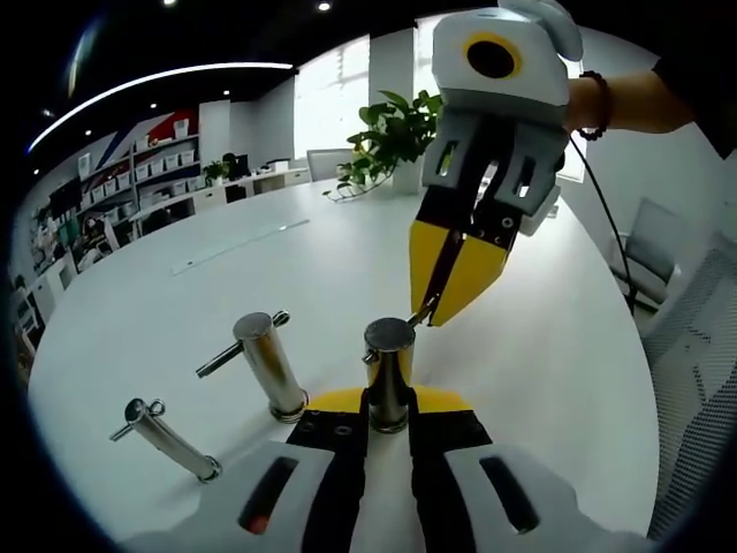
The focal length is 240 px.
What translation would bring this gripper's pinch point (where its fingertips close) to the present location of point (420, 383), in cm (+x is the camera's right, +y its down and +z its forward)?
(2.0, 0.6, 2.8)

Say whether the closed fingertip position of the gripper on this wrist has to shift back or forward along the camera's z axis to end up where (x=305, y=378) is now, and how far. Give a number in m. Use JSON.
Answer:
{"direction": "forward", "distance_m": 0.029}

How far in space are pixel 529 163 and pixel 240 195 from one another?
4034 mm

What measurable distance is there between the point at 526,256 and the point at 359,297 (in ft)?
0.86

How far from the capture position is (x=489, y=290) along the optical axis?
238 mm

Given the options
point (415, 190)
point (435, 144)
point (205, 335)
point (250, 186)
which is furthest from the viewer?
point (250, 186)

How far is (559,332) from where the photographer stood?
0.17 meters

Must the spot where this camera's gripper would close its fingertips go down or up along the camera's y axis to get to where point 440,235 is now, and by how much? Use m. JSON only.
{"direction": "up", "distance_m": 0.080}

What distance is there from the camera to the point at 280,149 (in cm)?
402.7

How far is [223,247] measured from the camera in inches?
14.19

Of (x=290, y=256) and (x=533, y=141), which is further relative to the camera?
(x=290, y=256)

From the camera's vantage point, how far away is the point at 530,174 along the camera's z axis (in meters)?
0.10

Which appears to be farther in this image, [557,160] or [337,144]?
[337,144]

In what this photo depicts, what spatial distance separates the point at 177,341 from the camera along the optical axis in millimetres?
159

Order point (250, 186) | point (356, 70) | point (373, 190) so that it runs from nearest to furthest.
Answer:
1. point (373, 190)
2. point (356, 70)
3. point (250, 186)

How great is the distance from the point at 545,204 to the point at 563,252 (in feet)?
1.12

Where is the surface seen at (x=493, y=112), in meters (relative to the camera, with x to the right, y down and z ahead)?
(0.064, -0.097, 0.105)

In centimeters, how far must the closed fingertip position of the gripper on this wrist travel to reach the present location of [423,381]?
3.6

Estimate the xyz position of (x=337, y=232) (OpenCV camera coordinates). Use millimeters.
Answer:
(-76, -81, 403)

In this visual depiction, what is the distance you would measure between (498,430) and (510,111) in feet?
0.58

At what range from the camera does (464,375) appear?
0.15 m

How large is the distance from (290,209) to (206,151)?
5.10 metres

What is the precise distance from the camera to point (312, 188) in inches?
36.09

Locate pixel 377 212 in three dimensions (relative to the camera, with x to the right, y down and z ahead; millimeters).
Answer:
(-13, -147, 517)

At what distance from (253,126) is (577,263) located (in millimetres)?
6293

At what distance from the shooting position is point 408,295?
23.3 cm

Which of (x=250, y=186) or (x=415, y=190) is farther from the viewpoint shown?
(x=250, y=186)
